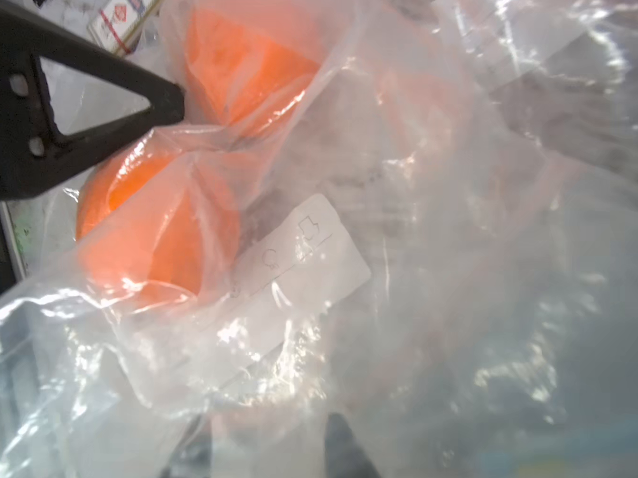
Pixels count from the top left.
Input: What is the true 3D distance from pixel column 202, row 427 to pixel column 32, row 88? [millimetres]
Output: 155mm.
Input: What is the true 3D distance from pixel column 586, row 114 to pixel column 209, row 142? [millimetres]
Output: 150mm.
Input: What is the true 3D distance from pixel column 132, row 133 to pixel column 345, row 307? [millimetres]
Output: 119mm.
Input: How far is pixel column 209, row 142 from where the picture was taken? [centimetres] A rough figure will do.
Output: 14cm.
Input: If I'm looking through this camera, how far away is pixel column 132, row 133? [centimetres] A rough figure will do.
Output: 13cm.
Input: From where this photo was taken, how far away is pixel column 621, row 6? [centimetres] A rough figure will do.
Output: 15cm.
